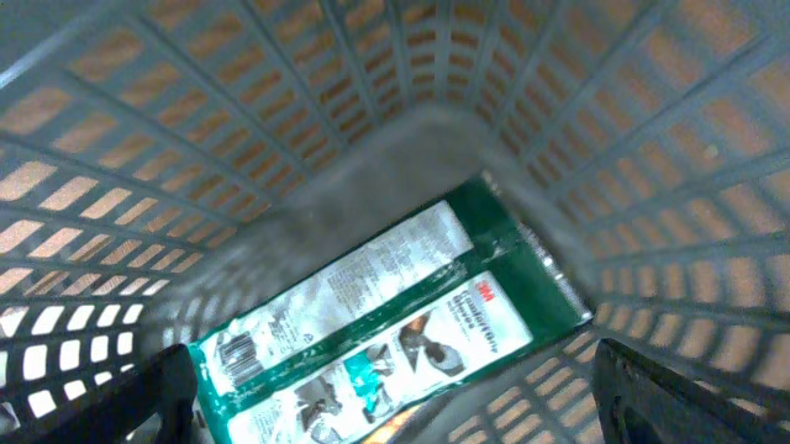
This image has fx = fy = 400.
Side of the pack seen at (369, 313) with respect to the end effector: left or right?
Left

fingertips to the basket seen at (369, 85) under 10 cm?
No

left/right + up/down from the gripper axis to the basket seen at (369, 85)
Left 2 cm and up 4 cm

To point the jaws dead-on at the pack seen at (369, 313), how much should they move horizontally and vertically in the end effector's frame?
Left 2 cm and down 14 cm

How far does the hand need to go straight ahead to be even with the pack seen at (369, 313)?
19 cm

